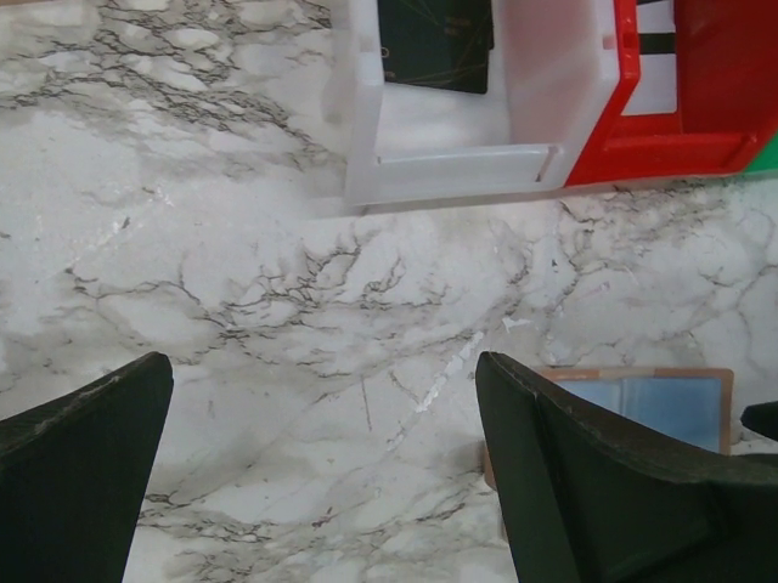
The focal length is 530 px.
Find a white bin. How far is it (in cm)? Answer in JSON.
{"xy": [423, 120], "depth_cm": 29.2}
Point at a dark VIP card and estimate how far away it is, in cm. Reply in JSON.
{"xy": [434, 30], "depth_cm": 29.0}
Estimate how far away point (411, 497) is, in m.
0.299
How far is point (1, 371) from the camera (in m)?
0.251
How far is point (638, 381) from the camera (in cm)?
32.4
